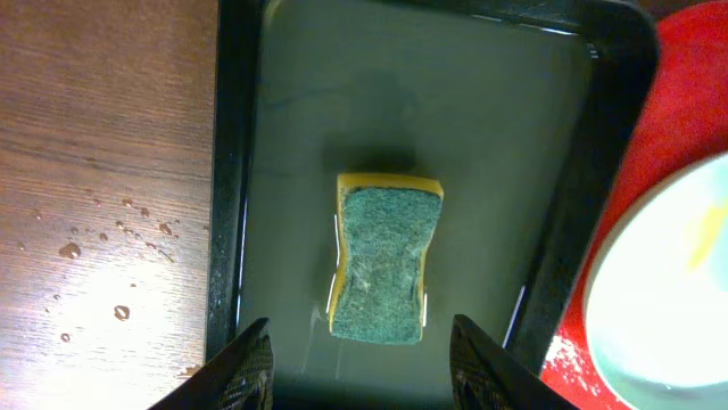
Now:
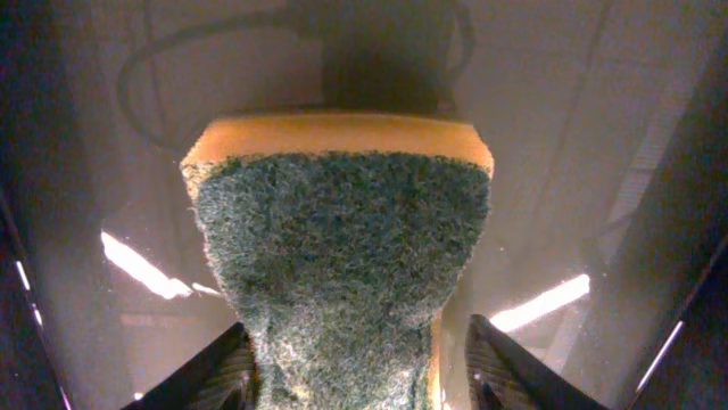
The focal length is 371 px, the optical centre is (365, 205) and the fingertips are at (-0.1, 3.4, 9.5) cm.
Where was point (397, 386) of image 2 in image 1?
[405, 284]
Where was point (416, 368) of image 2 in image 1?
[414, 277]
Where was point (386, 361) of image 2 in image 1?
[402, 270]
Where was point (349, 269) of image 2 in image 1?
[393, 227]
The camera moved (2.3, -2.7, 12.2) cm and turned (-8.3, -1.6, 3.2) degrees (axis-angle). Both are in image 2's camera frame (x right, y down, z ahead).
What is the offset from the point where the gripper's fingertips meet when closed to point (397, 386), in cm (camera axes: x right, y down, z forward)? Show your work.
Same point in image 1: (405, 284)
Lens distortion: small
Without the rotation = (405, 284) rotated by (8.3, 1.6, -3.2) degrees = (417, 227)
Parallax in y = 227 - 386 = -159 px
Pixels from centre = 227 - 205 = 22 px
Depth = (focal length * move down - pixels from centre * move ahead) / parallax = (371 * (-2.7) - 22 * 12.2) / (-159) = (-1001.7 - 268.4) / (-159) = -1270.1 / (-159) = 8.0 cm
Right of the camera = (x - centre x) * depth / focal length = (397 - 365) * 8.0 / 371 = 0.7 cm
Down from the camera = (y - centre y) * depth / focal length = (386 - 205) * 8.0 / 371 = 3.9 cm
From the fingertips = (right, down, depth) - fingertips = (0.7, 3.9, 8.0) - (-0.1, 3.4, 9.5) = (0.8, 0.5, -1.5) cm
Is that point where the fingertips would close? yes
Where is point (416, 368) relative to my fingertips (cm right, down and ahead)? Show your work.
Same point in image 1: (414, 277)
Lens distortion: small
Without the rotation = (414, 277) rotated by (8.3, 1.6, -3.2) degrees = (426, 220)
Parallax in y = 220 - 368 = -148 px
Pixels from centre = 220 - 205 = 15 px
Depth = (focal length * move down - pixels from centre * move ahead) / parallax = (371 * (-2.7) - 15 * 12.2) / (-148) = (-1001.7 - 183) / (-148) = -1184.7 / (-148) = 8.0 cm
Right of the camera = (x - centre x) * depth / focal length = (416 - 365) * 8.0 / 371 = 1.1 cm
Down from the camera = (y - centre y) * depth / focal length = (368 - 205) * 8.0 / 371 = 3.5 cm
From the fingertips = (right, down, depth) - fingertips = (1.1, 3.5, 8.0) - (-0.1, 3.4, 9.5) = (1.2, 0.1, -1.5) cm
Is that point where the fingertips would close? yes
